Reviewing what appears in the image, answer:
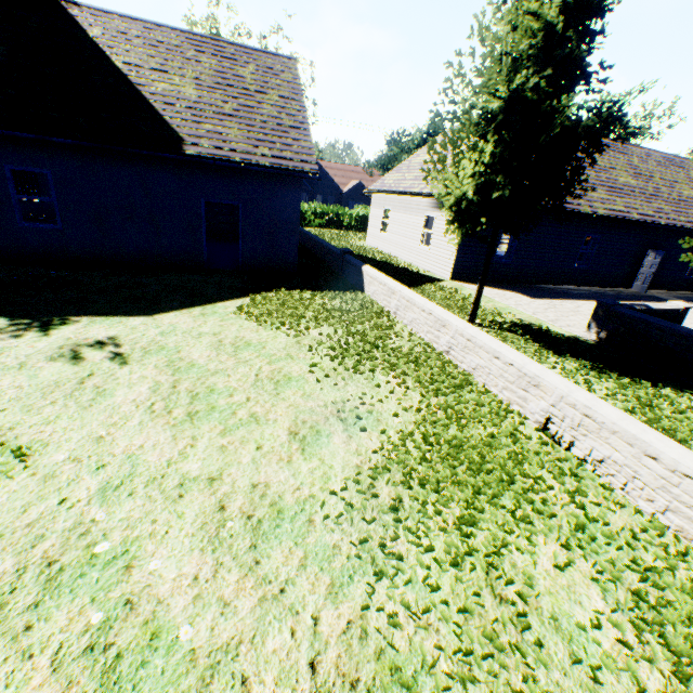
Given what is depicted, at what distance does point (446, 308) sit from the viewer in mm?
10797

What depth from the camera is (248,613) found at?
2533mm

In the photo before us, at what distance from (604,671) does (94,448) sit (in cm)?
495

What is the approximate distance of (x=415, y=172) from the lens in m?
19.7

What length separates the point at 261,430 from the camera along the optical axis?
14.6 ft

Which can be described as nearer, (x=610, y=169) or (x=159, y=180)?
(x=159, y=180)

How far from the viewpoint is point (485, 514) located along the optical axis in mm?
3621

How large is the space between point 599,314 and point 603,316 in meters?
0.14

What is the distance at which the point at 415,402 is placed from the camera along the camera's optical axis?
552cm

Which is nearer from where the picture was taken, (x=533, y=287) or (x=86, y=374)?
(x=86, y=374)

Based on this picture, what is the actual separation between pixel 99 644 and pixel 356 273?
10920mm

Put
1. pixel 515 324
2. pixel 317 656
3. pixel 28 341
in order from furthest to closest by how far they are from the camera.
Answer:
pixel 515 324 > pixel 28 341 > pixel 317 656

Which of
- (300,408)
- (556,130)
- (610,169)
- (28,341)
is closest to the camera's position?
(300,408)

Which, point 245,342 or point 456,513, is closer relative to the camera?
point 456,513

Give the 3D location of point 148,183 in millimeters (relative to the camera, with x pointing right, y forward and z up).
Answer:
(-5993, 10508, 4942)

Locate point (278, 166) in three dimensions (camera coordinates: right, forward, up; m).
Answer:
(-2.19, 11.20, 5.83)

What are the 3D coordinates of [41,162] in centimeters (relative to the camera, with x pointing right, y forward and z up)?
(-841, 956, 507)

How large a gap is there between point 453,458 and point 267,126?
40.9 ft

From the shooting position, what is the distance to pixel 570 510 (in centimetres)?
381

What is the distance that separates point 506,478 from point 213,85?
1487 cm

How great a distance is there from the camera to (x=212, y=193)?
36.6ft

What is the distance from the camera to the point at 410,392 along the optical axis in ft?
19.0

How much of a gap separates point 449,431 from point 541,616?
2.35 metres
